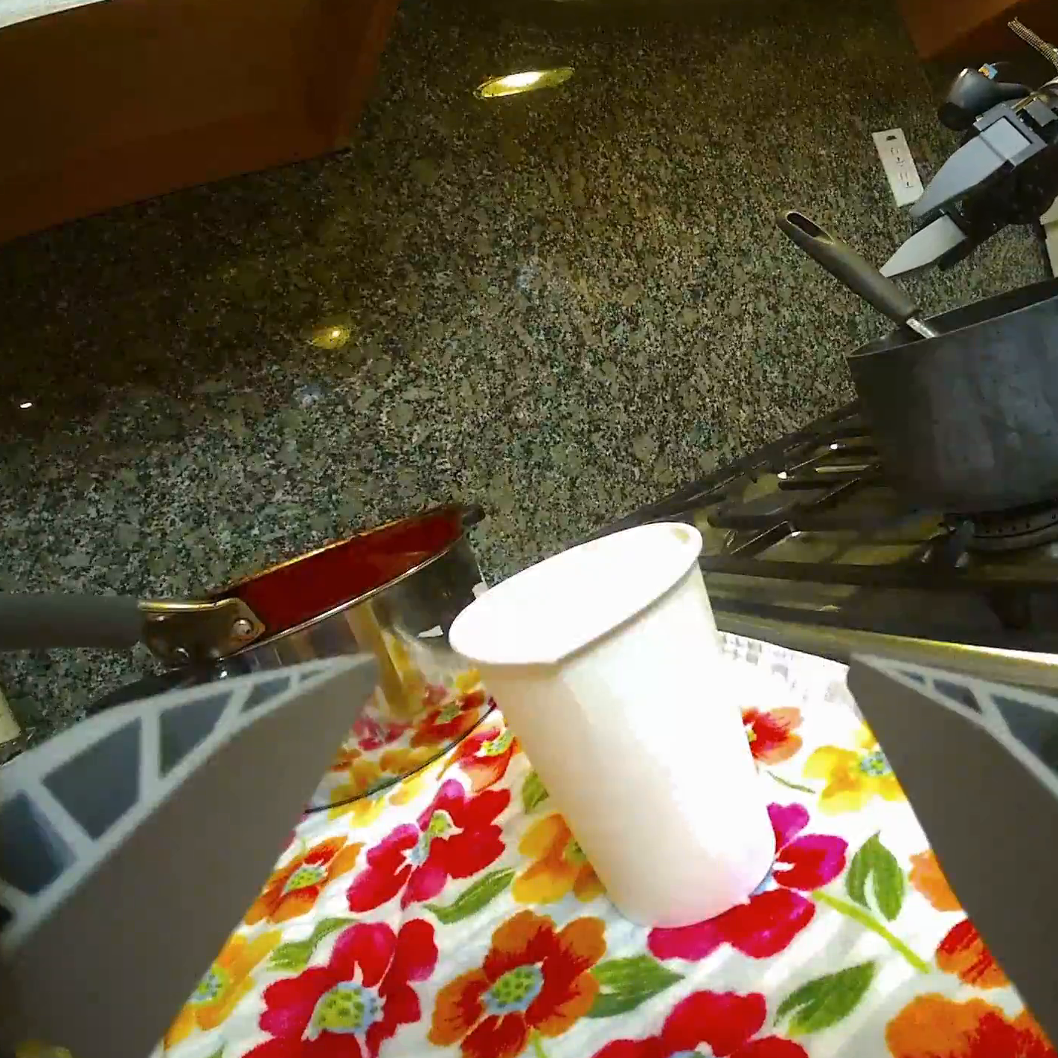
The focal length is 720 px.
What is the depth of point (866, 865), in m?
0.206
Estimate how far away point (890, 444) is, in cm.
38.6
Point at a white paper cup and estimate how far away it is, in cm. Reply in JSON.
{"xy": [594, 649], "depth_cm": 18.3}
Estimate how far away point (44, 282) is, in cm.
54.0
